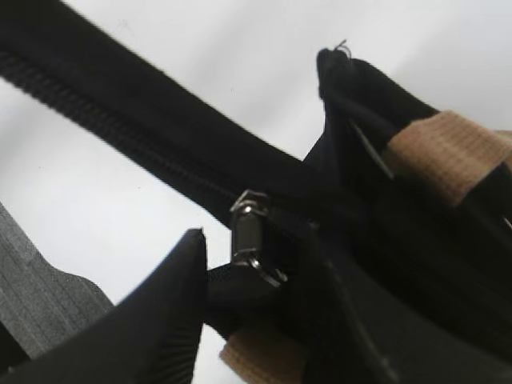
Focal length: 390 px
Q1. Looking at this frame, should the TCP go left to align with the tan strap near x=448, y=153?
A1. Nope.

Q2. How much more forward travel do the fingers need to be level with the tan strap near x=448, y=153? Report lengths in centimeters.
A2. 1.7

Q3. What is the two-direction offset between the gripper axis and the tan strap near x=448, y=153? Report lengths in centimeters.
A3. right 6.3; up 2.8

